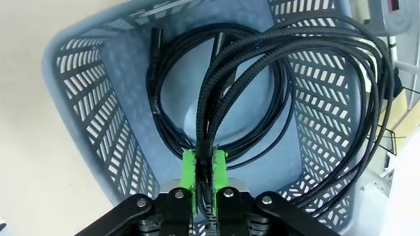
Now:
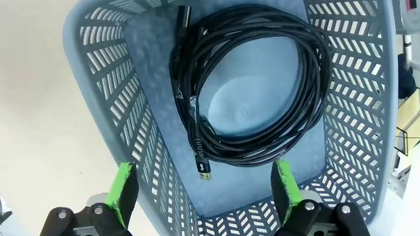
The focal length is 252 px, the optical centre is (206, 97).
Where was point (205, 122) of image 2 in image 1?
[182, 135]
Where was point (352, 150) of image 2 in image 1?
[324, 156]
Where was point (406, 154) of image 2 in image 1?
[395, 153]
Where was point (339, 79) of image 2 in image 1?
[308, 90]
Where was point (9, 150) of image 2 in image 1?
[0, 165]
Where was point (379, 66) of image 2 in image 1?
[343, 77]
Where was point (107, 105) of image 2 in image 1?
[83, 125]
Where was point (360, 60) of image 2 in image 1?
[325, 72]
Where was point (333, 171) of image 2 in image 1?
[310, 176]
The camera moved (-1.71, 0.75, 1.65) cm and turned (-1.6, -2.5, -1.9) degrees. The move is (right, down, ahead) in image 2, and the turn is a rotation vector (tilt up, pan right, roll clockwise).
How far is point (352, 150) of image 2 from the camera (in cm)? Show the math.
In image 1: (324, 156)
Lens distortion: too large to triangulate
Depth ≈ 25.7 cm
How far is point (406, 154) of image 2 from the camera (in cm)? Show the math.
In image 1: (395, 153)
Lens distortion: too large to triangulate
Depth ≈ 113.9 cm
